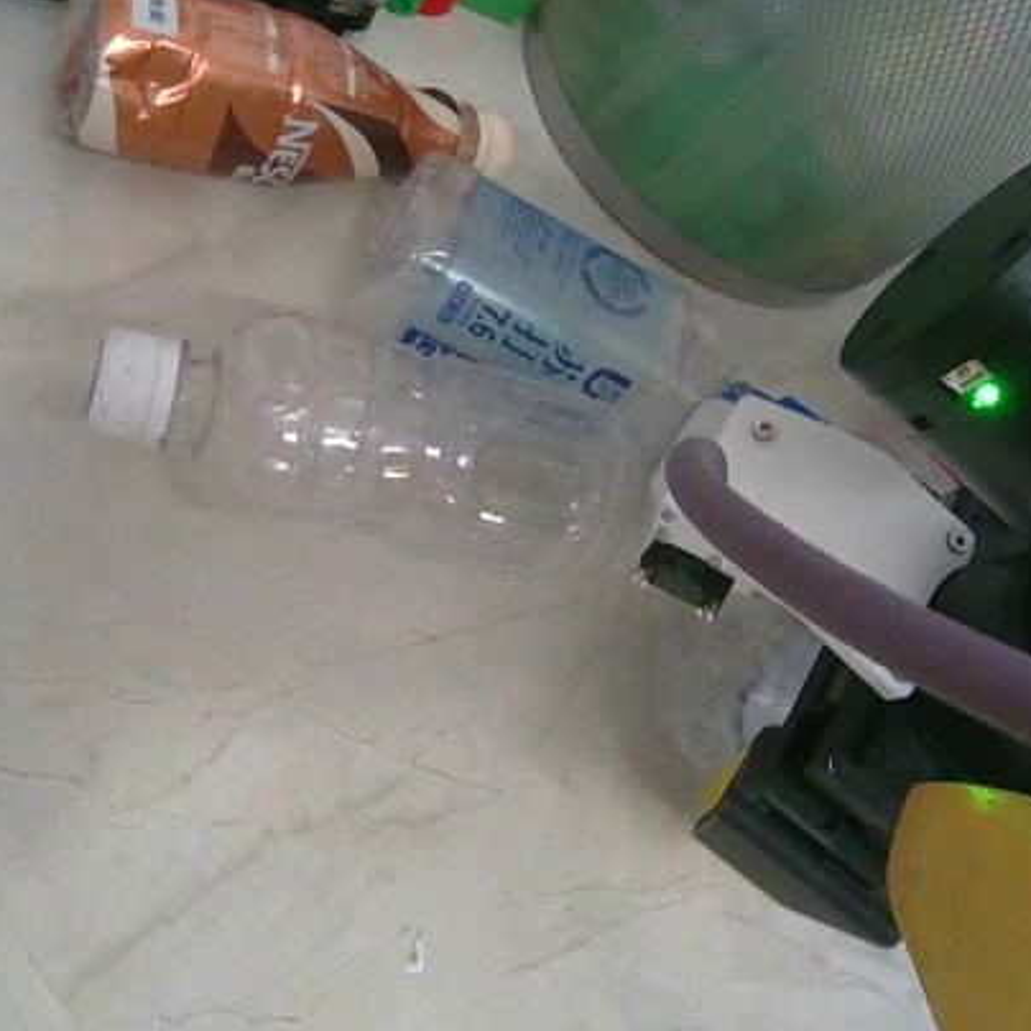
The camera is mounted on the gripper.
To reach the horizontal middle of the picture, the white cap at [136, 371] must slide right.
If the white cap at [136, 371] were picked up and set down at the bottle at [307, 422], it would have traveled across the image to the right.
